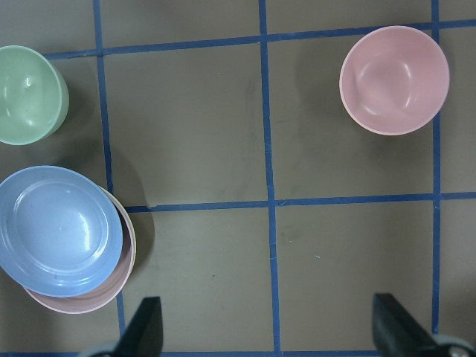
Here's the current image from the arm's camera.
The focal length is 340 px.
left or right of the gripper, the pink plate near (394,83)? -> Right.
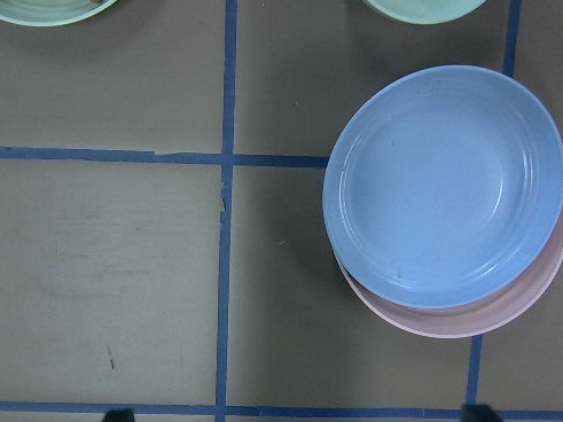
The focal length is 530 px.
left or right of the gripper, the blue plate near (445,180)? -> Right.
